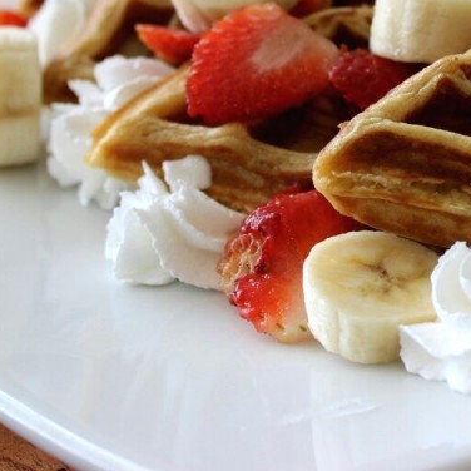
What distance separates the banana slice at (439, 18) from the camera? 45.7 cm
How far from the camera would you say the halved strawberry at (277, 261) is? 41.9 cm
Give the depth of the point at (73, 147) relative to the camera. 48.7 cm
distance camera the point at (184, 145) 45.8 cm
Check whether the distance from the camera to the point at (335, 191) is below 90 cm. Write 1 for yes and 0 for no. 1
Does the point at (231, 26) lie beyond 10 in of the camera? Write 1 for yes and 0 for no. 1
